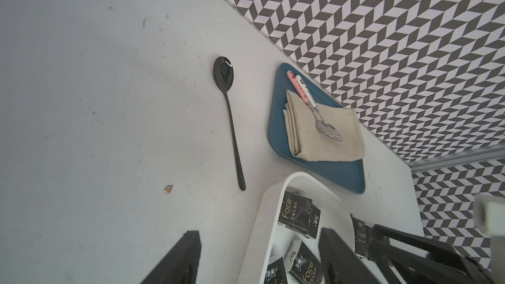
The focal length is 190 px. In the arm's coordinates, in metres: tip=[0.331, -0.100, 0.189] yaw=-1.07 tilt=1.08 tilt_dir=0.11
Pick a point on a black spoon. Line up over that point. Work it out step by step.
Black spoon: pixel (222, 69)
Spot straight below the gripper: (160, 229)
Offset right in the image ≈ 0.052 m
Offset up in the image ≈ 0.234 m
Image right, in the arm's axes = (cos(yaw), sin(yaw)) = (cos(-1.07), sin(-1.07)) = (0.480, -0.877)
Image up, in the arm's axes = (-sin(yaw), cos(yaw)) = (0.877, 0.480)
Move = offset right × image right + offset up × image up = 0.052 × (0.480, -0.877) + 0.234 × (0.877, 0.480) = (0.230, 0.067) m
Target = tip + move = (0.331, -0.100) + (0.230, 0.067) = (0.561, -0.033) m
Distance to move = √(0.230² + 0.067²) = 0.240 m
Lined up to begin with (within 0.02 m)? 0.240 ≥ 0.02, so no
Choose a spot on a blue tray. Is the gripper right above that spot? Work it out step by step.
Blue tray: pixel (343, 173)
Spot straight below the gripper: (160, 229)
Offset right in the image ≈ 0.394 m
Offset up in the image ≈ 0.114 m
Image right, in the arm's axes = (cos(yaw), sin(yaw)) = (cos(-1.07), sin(-1.07)) = (0.480, -0.877)
Image up, in the arm's axes = (-sin(yaw), cos(yaw)) = (0.877, 0.480)
Move = offset right × image right + offset up × image up = 0.394 × (0.480, -0.877) + 0.114 × (0.877, 0.480) = (0.289, -0.291) m
Target = tip + move = (0.331, -0.100) + (0.289, -0.291) = (0.620, -0.391) m
Distance to move = √(0.289² + (-0.291)²) = 0.410 m
Lined up (within 0.02 m)? 0.410 ≥ 0.02, so no
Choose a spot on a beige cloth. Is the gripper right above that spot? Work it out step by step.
Beige cloth: pixel (312, 147)
Spot straight below the gripper: (160, 229)
Offset right in the image ≈ 0.266 m
Offset up in the image ≈ 0.143 m
Image right, in the arm's axes = (cos(yaw), sin(yaw)) = (cos(-1.07), sin(-1.07)) = (0.480, -0.877)
Image up, in the arm's axes = (-sin(yaw), cos(yaw)) = (0.877, 0.480)
Move = offset right × image right + offset up × image up = 0.266 × (0.480, -0.877) + 0.143 × (0.877, 0.480) = (0.253, -0.165) m
Target = tip + move = (0.331, -0.100) + (0.253, -0.165) = (0.584, -0.265) m
Distance to move = √(0.253² + (-0.165)²) = 0.302 m
Lined up (within 0.02 m)? 0.302 ≥ 0.02, so no
